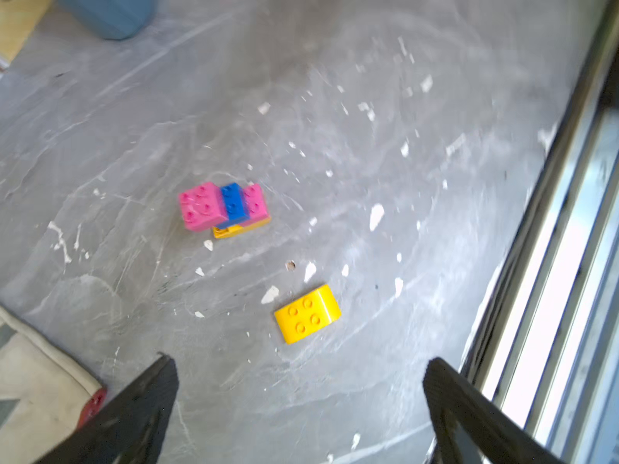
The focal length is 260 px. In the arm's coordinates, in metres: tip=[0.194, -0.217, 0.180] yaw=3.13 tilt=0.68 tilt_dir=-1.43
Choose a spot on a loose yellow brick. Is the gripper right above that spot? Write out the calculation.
Loose yellow brick: at (308, 314)
Going straight down, the gripper lands at: (316, 316)
Gap right in the picture ≈ -0.008 m
Gap up in the picture ≈ 0.002 m
Picture right, in the arm's axes = (cos(yaw), sin(yaw)) = (cos(3.13), sin(3.13)) = (-1.000, 0.012)
Picture up, in the arm's axes = (-sin(yaw), cos(yaw)) = (-0.012, -1.000)
Move = gap right * picture right + gap up * picture up = -0.008 * (-1.000, 0.012) + 0.002 * (-0.012, -1.000) = (0.008, -0.002) m
Goal = tip + move = (0.194, -0.217) + (0.008, -0.002) = (0.202, -0.219) m
Distance to move = sqrt(0.008^2 + (-0.002)^2) = 0.008 m
Lined up (within 0.02 m)? 0.008 < 0.02, so yes
